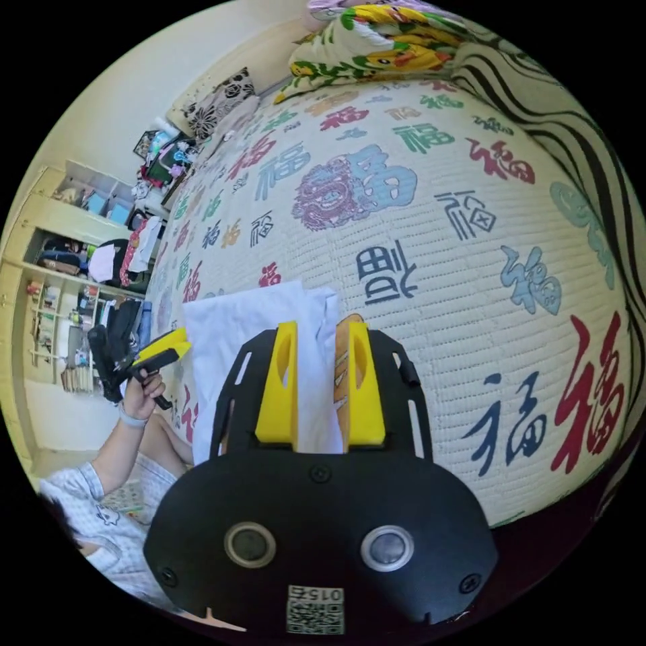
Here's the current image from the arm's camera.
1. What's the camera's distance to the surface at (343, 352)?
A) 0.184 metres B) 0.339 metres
A
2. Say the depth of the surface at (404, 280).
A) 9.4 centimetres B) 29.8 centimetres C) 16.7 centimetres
C
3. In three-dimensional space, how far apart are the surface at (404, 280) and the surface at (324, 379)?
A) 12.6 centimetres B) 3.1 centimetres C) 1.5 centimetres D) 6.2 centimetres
A
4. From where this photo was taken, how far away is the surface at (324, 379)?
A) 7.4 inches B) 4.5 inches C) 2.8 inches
A
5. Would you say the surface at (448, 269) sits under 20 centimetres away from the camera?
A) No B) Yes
B
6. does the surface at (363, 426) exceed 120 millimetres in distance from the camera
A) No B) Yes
A
